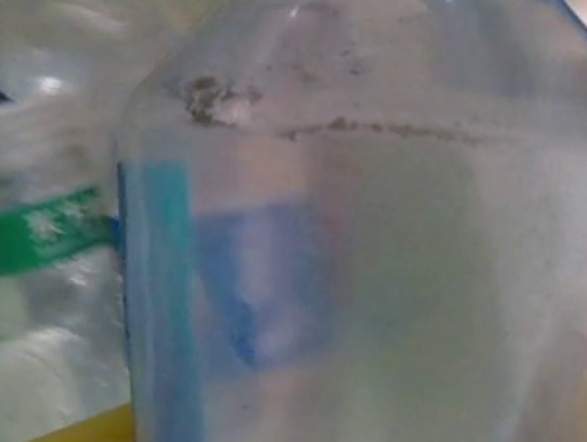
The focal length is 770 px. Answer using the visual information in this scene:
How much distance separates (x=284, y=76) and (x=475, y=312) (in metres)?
0.025

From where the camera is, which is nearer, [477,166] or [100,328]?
[477,166]

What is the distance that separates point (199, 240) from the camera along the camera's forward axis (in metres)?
0.066

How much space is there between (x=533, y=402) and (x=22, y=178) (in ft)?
0.645

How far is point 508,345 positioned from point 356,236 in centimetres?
1.6

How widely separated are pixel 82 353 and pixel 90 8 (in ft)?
0.365

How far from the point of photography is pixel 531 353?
0.210ft

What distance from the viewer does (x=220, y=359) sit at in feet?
0.221

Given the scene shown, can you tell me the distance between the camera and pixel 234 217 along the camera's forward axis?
6.5 centimetres

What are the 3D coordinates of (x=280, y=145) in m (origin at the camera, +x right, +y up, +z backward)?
(-0.001, 0.006, -0.062)

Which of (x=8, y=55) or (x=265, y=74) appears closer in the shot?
(x=265, y=74)

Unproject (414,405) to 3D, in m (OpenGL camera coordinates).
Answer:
(0.010, -0.015, -0.064)

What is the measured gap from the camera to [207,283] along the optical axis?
0.219ft

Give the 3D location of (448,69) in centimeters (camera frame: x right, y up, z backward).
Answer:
(1.3, 1.3, -6.3)

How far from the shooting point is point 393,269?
6.3 cm

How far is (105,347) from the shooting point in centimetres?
23.6

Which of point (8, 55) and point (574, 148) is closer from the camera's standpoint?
point (574, 148)

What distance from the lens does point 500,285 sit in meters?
0.063

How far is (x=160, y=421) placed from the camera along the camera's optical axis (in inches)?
2.86

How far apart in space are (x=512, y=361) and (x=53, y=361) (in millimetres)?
194
